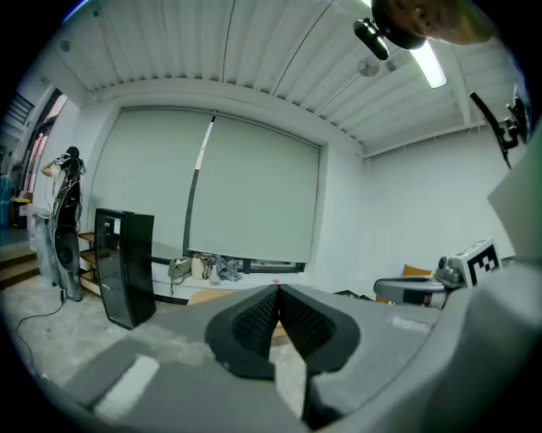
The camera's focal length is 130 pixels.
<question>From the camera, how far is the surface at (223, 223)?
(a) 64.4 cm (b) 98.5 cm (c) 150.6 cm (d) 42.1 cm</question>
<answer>(c) 150.6 cm</answer>
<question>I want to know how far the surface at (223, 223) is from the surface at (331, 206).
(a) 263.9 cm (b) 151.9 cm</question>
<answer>(b) 151.9 cm</answer>
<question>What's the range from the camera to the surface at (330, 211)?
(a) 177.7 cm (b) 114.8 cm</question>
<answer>(a) 177.7 cm</answer>
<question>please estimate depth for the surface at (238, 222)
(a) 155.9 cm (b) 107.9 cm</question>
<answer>(a) 155.9 cm</answer>
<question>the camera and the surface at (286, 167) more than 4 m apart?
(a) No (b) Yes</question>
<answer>(a) No</answer>
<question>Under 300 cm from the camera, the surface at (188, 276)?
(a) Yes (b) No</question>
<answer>(a) Yes</answer>
